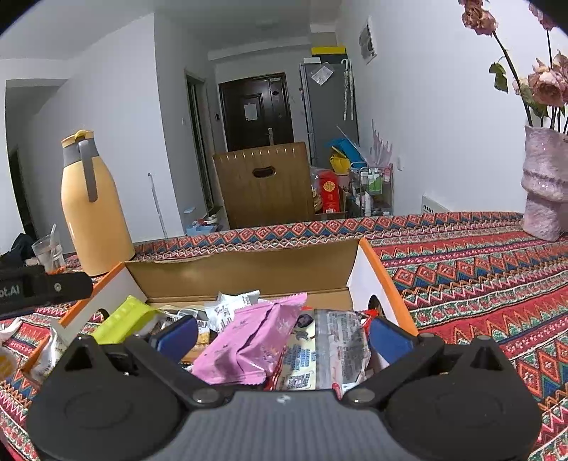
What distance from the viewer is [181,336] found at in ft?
0.349

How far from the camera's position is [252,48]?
3.278m

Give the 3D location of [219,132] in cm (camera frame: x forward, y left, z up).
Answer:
(401.9, 110.9, 207.5)

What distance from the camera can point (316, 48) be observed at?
2302 mm

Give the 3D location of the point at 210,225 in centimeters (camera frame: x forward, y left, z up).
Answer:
(280.9, 81.4, 33.5)

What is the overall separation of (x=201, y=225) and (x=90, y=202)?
243.6cm

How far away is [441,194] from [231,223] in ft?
3.243

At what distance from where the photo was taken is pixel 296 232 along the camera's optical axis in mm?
519

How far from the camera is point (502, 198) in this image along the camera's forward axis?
0.640 metres

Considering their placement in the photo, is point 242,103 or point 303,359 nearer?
point 303,359

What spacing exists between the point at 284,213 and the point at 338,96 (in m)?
2.121

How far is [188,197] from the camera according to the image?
2.856 m

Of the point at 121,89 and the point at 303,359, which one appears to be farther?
the point at 121,89

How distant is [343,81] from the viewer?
234.6 centimetres

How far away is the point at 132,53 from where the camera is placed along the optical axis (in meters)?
1.790

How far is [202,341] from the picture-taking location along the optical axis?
22.6 centimetres

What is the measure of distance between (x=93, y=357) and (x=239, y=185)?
1021mm

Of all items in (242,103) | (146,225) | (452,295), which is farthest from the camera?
(242,103)

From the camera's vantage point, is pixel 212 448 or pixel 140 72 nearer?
pixel 212 448

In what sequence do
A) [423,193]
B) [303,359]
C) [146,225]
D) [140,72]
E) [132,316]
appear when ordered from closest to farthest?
[303,359], [132,316], [423,193], [140,72], [146,225]

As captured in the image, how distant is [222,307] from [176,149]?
2.839 m

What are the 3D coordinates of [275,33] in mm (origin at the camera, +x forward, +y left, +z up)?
(2976, 150, 3417)

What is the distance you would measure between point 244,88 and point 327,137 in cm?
233.5
